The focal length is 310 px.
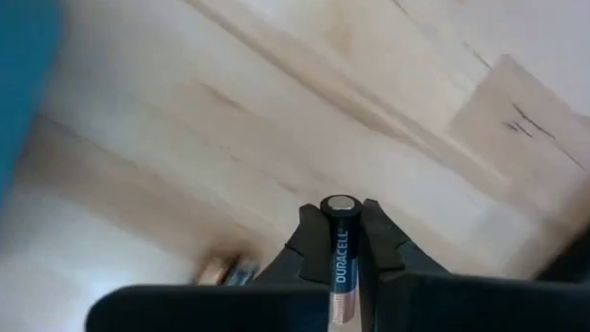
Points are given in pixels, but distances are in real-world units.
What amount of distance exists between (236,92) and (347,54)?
0.05 metres

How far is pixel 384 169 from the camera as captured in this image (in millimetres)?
153

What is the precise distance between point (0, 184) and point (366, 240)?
0.17 meters

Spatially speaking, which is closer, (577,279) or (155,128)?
(155,128)

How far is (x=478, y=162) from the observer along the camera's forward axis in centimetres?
15.4

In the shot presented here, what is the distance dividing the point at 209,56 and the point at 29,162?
9.6cm

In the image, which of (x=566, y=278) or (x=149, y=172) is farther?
(x=566, y=278)

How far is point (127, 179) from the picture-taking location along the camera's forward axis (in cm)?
14.7

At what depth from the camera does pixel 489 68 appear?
14.0 centimetres

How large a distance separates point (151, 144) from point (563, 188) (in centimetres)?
20.6

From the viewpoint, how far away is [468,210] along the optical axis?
16.1 cm

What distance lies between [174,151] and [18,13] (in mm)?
77

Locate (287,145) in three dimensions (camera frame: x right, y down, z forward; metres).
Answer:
(-0.004, -0.010, 0.146)

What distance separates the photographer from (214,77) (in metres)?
0.14

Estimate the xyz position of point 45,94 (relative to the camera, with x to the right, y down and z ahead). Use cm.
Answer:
(-10.6, -3.1, 13.3)

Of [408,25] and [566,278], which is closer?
[408,25]

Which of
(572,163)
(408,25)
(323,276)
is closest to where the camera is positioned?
(323,276)

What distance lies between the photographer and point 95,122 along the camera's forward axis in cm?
13.8

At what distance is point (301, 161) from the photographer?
0.490 ft

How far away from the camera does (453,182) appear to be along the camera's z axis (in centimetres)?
15.6

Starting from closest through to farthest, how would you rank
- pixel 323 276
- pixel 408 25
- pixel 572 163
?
pixel 323 276
pixel 408 25
pixel 572 163

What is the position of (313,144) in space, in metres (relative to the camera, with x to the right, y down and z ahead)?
(0.009, -0.010, 0.147)

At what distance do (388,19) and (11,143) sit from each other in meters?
0.17
